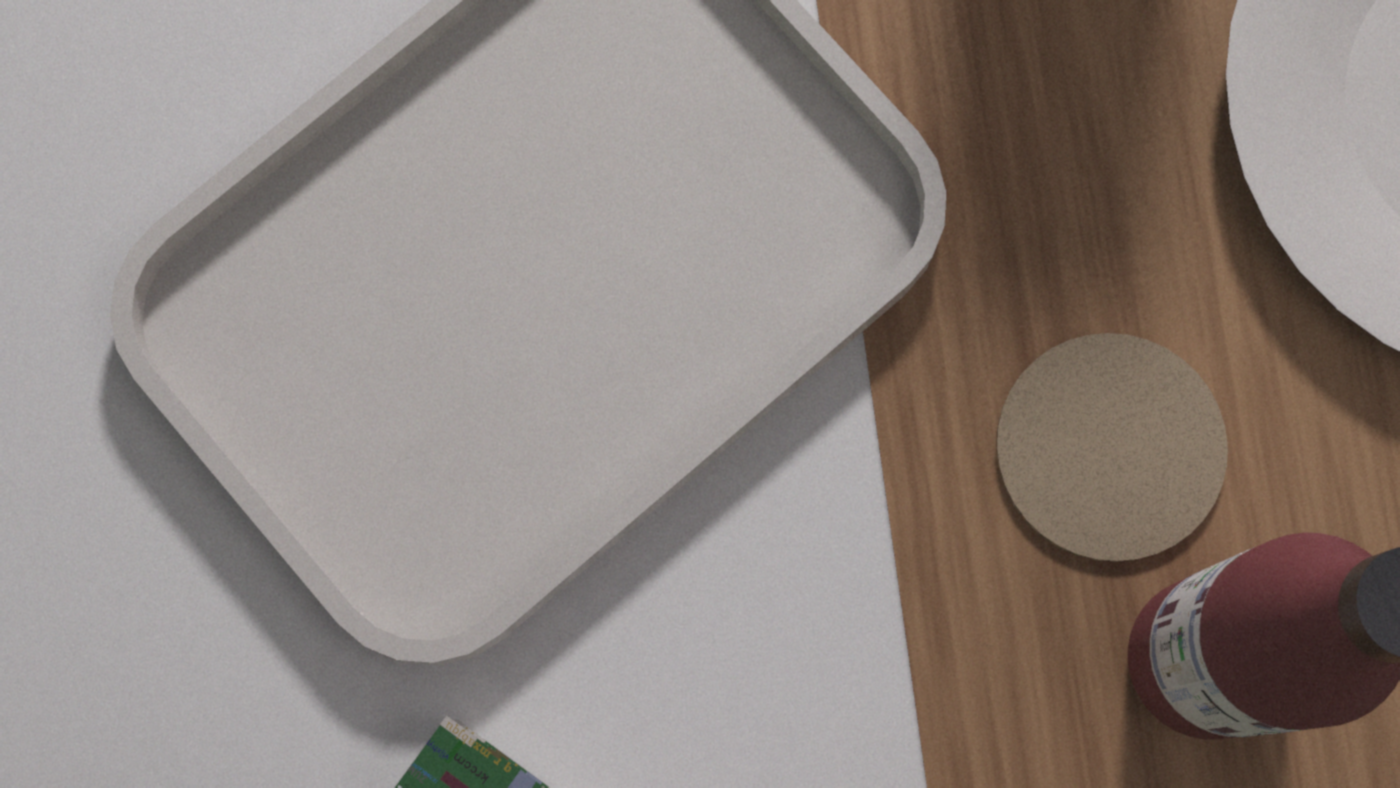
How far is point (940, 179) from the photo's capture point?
0.81 m

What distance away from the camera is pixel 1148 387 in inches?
31.92

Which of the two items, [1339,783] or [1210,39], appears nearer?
[1339,783]

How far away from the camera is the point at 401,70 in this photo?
834 millimetres

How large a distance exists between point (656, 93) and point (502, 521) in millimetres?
177

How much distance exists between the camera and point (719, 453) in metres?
0.81

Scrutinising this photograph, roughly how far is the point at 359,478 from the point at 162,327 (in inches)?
3.78

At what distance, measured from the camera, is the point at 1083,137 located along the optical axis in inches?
32.80

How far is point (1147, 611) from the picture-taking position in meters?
0.78

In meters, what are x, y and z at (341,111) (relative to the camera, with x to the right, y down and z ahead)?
(-0.138, -0.109, 0.826)

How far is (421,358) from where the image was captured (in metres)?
0.81

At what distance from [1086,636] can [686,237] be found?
21.3 cm

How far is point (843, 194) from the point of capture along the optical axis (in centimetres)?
82.6

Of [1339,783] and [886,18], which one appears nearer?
[1339,783]

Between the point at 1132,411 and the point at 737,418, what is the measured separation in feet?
0.49

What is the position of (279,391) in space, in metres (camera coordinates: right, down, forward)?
(-0.159, -0.001, 0.811)
